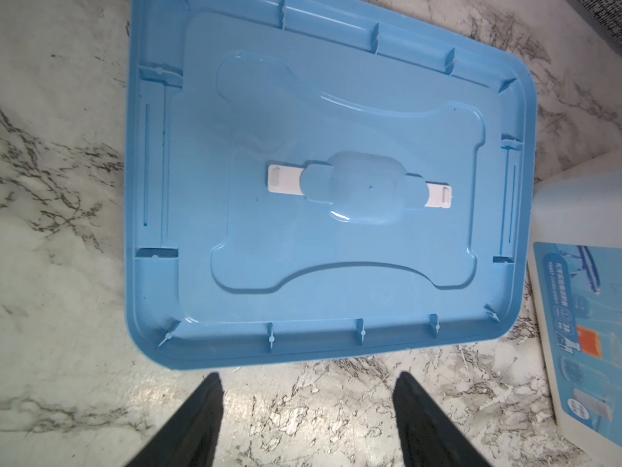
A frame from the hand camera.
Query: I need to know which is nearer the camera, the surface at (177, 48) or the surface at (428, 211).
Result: The surface at (177, 48), by the look of it.
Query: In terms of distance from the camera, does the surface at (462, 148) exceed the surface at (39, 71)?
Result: yes
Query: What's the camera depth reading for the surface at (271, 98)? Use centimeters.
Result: It's roughly 18.9 cm from the lens.
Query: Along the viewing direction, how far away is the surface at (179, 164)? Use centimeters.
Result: Around 17.2 cm.
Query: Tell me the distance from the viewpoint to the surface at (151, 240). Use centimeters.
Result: Around 16.8 cm.
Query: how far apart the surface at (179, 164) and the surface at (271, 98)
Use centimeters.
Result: 7.7 cm
